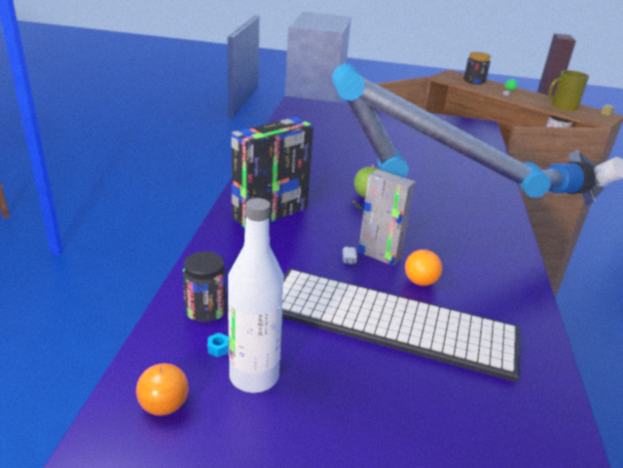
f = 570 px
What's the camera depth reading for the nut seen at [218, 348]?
89.6 centimeters
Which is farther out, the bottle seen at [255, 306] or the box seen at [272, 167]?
the box
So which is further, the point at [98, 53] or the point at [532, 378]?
the point at [98, 53]
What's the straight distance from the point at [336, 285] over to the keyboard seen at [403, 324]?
15.1 centimeters
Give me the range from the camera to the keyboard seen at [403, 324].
97.6 centimeters
